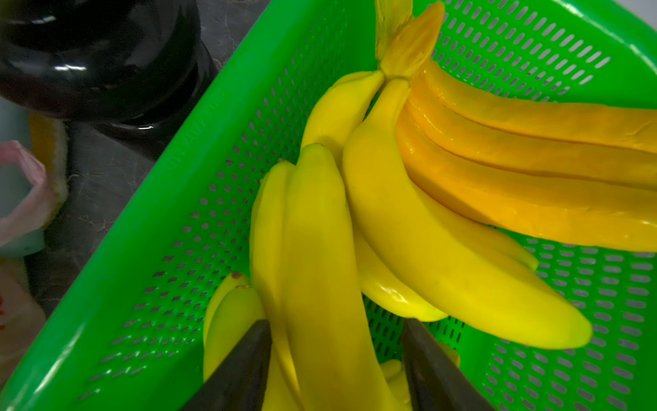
wrist-cam end effector alignment to the green basket near <115, 354> (millimeters):
left 95, then down 13
